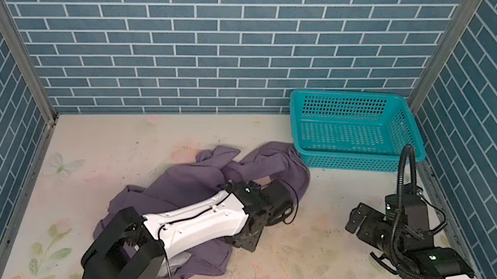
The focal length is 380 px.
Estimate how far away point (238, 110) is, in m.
1.251
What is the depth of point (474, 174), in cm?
96.1
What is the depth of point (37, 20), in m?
1.006
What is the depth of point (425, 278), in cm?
55.9
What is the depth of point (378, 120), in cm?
120.4
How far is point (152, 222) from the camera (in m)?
0.525
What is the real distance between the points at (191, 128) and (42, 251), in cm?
55.0
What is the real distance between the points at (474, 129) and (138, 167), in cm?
90.4
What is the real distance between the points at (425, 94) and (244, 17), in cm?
63.6
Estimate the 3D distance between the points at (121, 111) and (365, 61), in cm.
78.7
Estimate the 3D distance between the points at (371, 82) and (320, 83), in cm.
16.0
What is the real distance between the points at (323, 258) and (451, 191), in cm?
44.7
